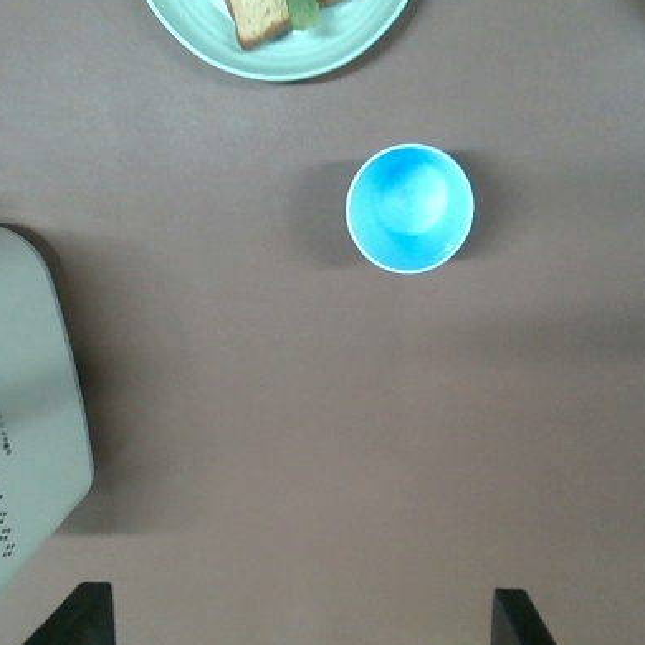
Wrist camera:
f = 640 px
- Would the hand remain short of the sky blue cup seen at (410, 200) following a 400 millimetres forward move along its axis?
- Nope.
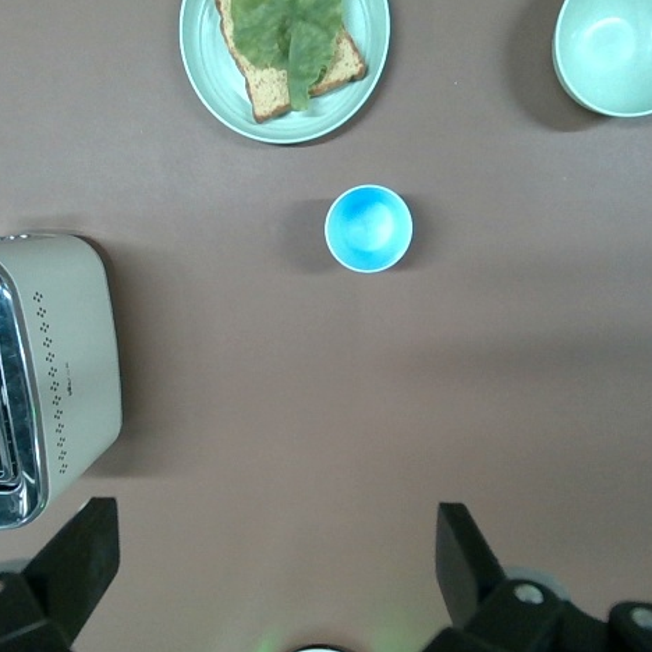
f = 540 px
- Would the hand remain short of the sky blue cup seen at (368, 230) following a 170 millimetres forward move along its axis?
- Yep.
